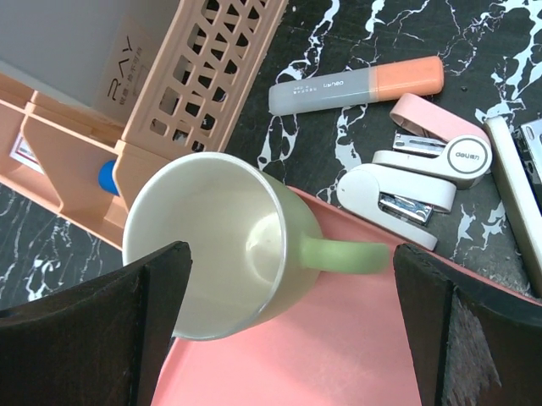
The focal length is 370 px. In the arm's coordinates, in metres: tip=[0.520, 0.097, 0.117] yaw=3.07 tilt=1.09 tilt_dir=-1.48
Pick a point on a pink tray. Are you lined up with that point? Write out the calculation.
Pink tray: at (324, 357)
Spot straight below the gripper: (289, 250)
Error right in the picture ≈ -0.012 m, ignoring height (the point only appears right of the landing spot because of the viewpoint)
Error up in the picture ≈ -0.061 m
Picture right, in the arm's axes = (cos(yaw), sin(yaw)) = (cos(3.07), sin(3.07)) = (-0.997, 0.072)
Picture up, in the arm's axes = (-sin(yaw), cos(yaw)) = (-0.072, -0.997)
Move = error right · picture right + error up · picture up = -0.012 · (-0.997, 0.072) + (-0.061) · (-0.072, -0.997) = (0.016, 0.060) m
Goal = tip + move = (0.520, 0.097) + (0.016, 0.060) = (0.536, 0.157) m
Distance to move = √(0.016² + 0.060²) = 0.062 m
Lined up (within 0.02 m)? 0.062 ≥ 0.02, so no
